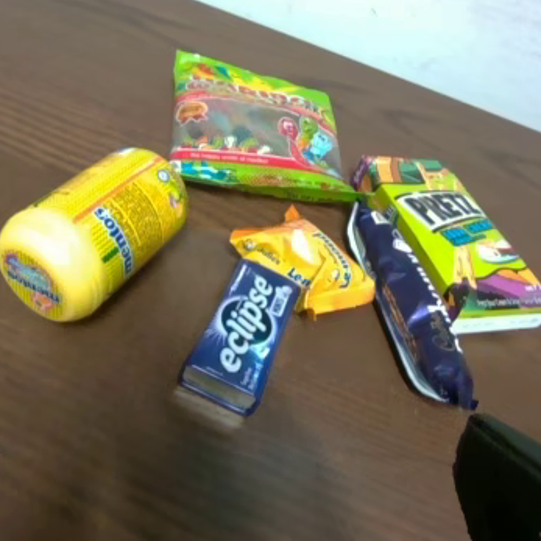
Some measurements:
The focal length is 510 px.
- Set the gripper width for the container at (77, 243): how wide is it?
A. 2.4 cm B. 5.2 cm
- B
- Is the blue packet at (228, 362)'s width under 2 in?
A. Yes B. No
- A
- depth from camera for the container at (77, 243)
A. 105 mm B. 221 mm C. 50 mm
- B
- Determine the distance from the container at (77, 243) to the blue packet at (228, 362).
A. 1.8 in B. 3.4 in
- B
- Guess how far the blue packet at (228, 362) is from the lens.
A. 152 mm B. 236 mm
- B
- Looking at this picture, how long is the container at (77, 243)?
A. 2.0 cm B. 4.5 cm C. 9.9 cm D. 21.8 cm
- C
